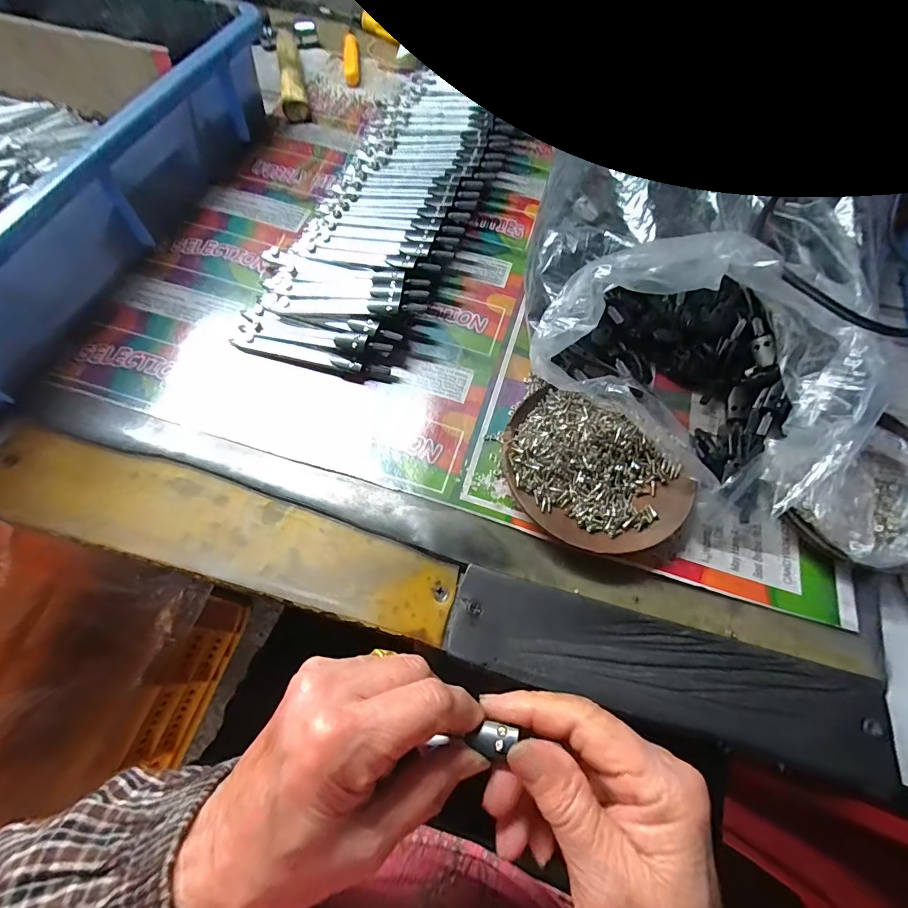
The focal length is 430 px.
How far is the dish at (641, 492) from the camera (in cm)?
26.6
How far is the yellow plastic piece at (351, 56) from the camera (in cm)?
45.7
